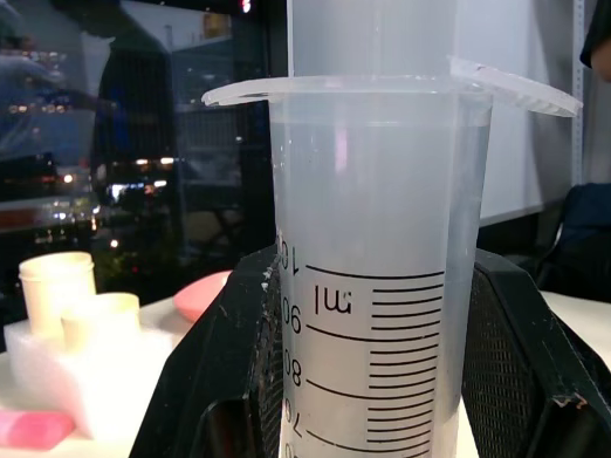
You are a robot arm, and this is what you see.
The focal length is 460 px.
- How much distance separates the camera from the marked barrel at <375, 291>? In cm, please. Leave out the unit.
= 7.1
- Is the pink marker at <6, 429> nearer than 10 centimetres to the camera or not?
= No.
- What's the spatial distance between the marked barrel at <375, 291> and the point at <237, 94>? In cm, please. Leave out the unit.
= 4.0
- Camera distance of the point at <237, 94>? In cm, please. Leave out the unit.
= 7.9
- I'd like to know which is nearer the camera: the point at <105, 316> or the point at <389, 129>.
= point at <389, 129>
- Say the depth of the point at <327, 408>. In cm, please. Leave out the unit.
= 7.7
